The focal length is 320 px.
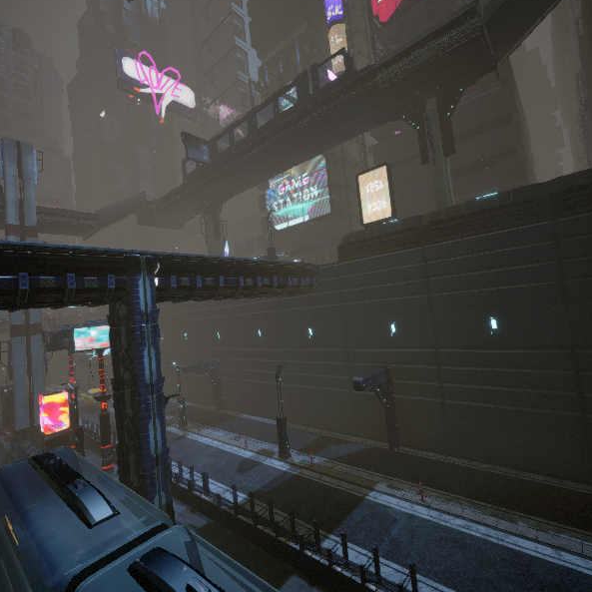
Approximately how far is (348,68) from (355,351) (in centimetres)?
1973

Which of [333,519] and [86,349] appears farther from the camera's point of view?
[86,349]

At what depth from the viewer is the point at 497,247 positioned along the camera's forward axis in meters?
16.0

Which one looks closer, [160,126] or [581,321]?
[581,321]

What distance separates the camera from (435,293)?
720 inches

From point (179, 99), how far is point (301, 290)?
2100 inches

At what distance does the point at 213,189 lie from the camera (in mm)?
35228

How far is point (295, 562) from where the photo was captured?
11.5 meters

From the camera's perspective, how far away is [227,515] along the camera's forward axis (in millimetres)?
14031

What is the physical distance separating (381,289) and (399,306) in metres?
1.60

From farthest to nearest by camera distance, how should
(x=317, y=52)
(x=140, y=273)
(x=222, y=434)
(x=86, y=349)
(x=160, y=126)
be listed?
(x=160, y=126) → (x=317, y=52) → (x=222, y=434) → (x=86, y=349) → (x=140, y=273)

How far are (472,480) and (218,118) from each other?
6167 centimetres

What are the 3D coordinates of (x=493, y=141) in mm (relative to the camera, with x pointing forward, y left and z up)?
(24947, -15737, 12343)

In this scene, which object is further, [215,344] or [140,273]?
[215,344]

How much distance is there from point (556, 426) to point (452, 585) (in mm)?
9066

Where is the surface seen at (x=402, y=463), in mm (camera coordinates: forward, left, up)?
(17794, -5901, -9227)

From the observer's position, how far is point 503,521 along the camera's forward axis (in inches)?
495

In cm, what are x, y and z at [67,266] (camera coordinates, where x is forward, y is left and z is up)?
(1170, 831, 111)

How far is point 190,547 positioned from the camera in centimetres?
1312

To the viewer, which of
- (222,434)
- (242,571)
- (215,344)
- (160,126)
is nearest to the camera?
(242,571)

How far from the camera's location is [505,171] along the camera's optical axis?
80.4 ft

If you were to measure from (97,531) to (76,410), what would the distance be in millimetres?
16533

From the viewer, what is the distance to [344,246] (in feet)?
73.9
